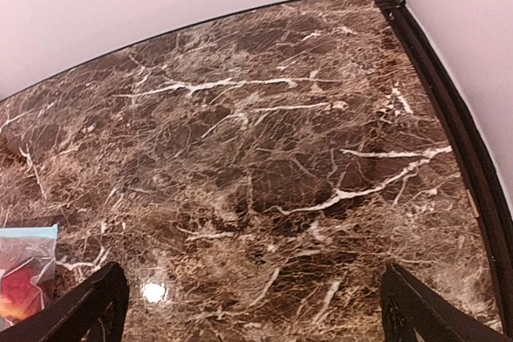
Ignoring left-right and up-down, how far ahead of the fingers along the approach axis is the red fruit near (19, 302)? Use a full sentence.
The fingertips would draw level with the red fruit near (19, 302) after a forward move of 7.5 centimeters.
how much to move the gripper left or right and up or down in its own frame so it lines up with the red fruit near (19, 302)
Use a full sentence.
To center the red fruit near (19, 302) on the tool axis, the gripper moves 29.6 centimeters to the left and 21.6 centimeters down.
